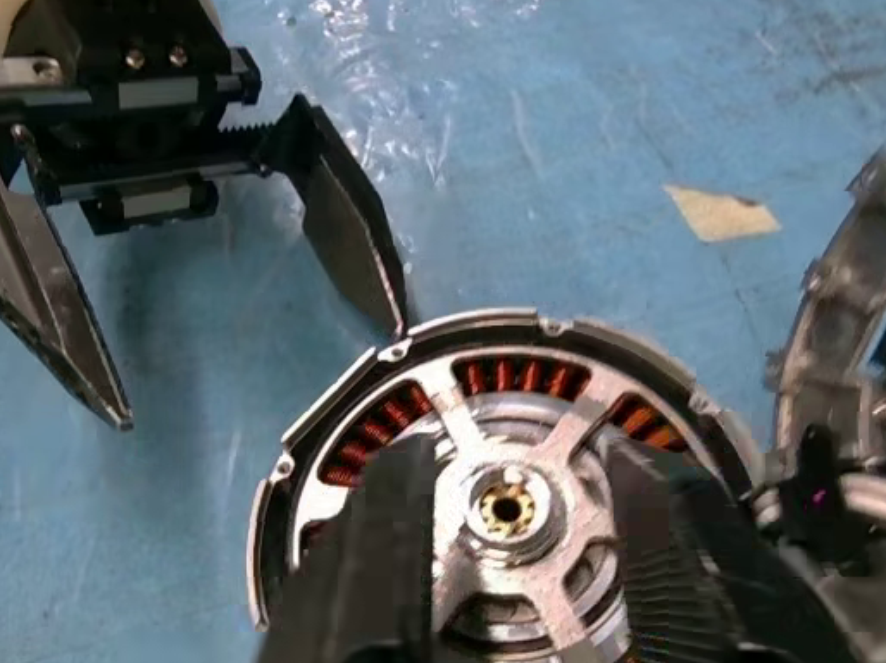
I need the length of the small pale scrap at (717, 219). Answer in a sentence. At full length, the small pale scrap at (717, 219) measures close to 2.8 cm.
